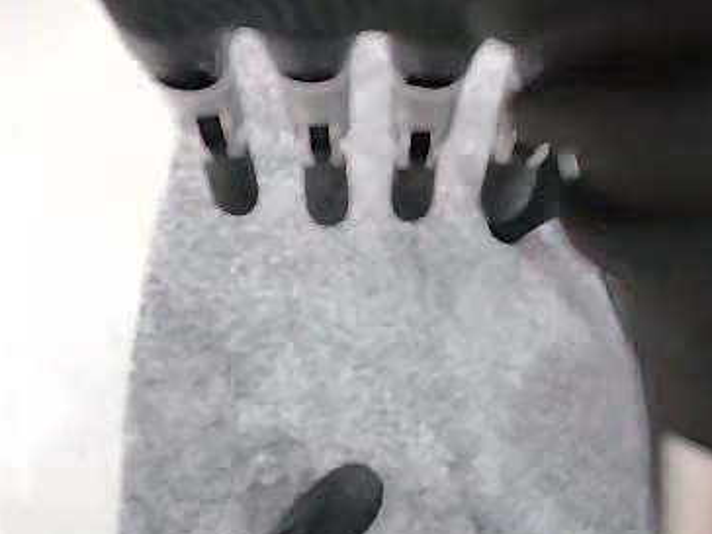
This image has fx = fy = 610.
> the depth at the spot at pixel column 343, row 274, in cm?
Roughly 71.0 cm
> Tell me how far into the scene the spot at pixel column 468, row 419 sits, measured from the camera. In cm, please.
Roughly 64.3 cm
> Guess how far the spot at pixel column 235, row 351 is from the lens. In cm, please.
Roughly 66.3 cm
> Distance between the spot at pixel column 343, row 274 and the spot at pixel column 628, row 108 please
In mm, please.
Roughly 665 mm
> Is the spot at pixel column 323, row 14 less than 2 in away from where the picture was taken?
No
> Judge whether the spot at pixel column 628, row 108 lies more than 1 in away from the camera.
Yes
